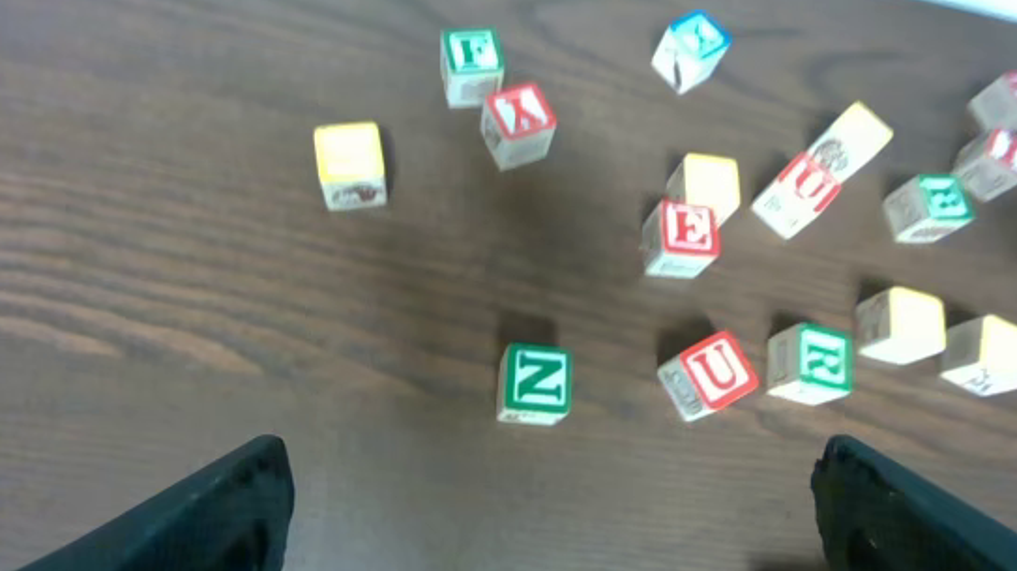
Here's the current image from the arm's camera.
How far does the green-printed cube near (534, 366) lie from the point of view of this shot, in centimeters? Roughly is fine. Return JSON.
Answer: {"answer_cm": 27}
the yellow cube near (351, 169), width
(in centimeters) Roughly is fine. Return JSON.
Answer: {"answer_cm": 3}
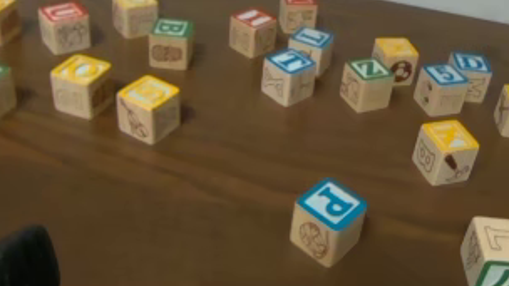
How far does the cube near (327, 209) lie from the point of view of this shot, in centimeters? Roughly is fine. Return JSON.
Answer: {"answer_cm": 29}
the cube near (327, 209), width
(in centimeters) Roughly is fine. Return JSON.
Answer: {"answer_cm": 4}
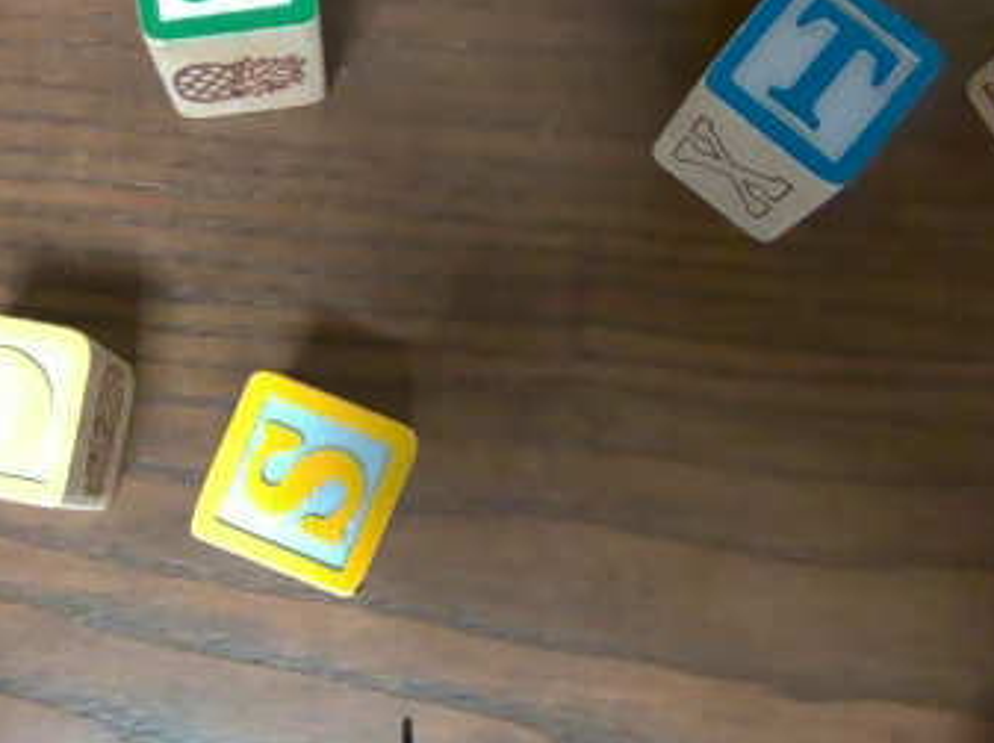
How far does the cube near (308, 473) lie from the point of view of this shot, in centimeters? Roughly is fine. Return JSON.
Answer: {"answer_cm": 16}
